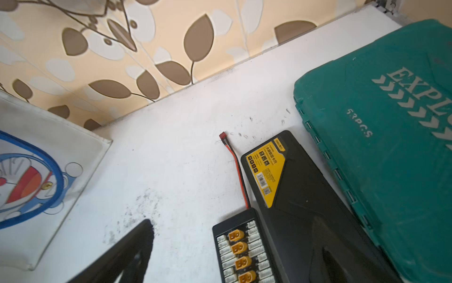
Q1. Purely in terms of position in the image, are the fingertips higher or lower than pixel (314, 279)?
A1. Higher.

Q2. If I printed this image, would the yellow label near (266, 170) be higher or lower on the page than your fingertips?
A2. Higher.

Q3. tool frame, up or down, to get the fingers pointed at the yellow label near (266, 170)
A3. Down.

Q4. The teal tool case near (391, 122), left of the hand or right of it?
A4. Right.

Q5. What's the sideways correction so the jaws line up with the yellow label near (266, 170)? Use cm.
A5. Right by 5.0 centimetres.

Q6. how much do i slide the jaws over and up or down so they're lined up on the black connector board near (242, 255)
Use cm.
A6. Right by 1.4 centimetres, then down by 11.3 centimetres.

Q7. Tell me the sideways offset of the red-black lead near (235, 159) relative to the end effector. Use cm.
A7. Right by 0.7 centimetres.

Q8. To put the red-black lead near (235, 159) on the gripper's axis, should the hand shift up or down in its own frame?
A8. Down.

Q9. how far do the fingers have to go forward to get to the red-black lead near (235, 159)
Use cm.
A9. 16.6 centimetres.

